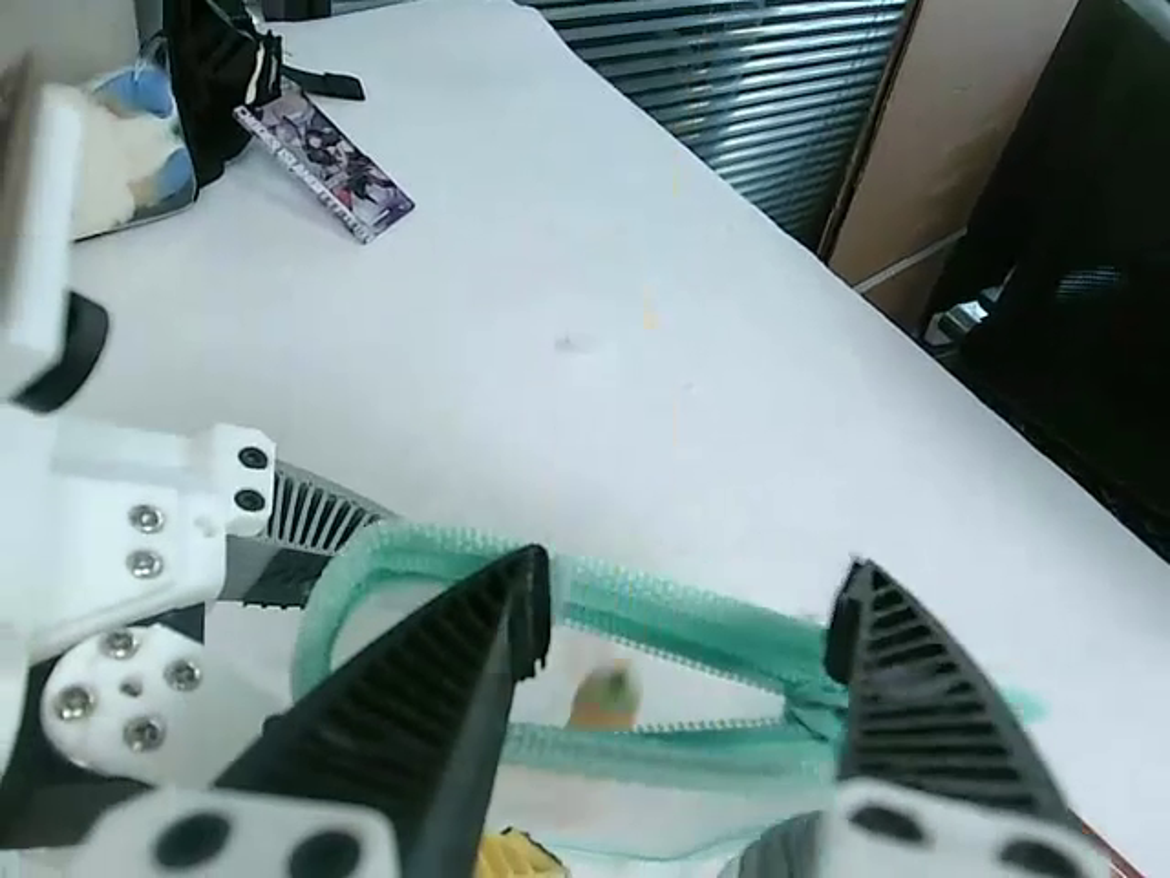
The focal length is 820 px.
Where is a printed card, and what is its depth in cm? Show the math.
Position in the image: (337, 161)
Edges: (269, 103), (392, 226)
Span in the image = √((392 − 269)² + (226 − 103)²) = 174 px
Physical span ≈ 9.6 cm
Distance from the camera = focal length × physical span ÷ span in the image = 820 × 9.6 ÷ 174 = 45.2 cm
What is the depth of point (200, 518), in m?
0.140
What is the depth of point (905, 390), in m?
0.511
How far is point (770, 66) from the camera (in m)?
1.062
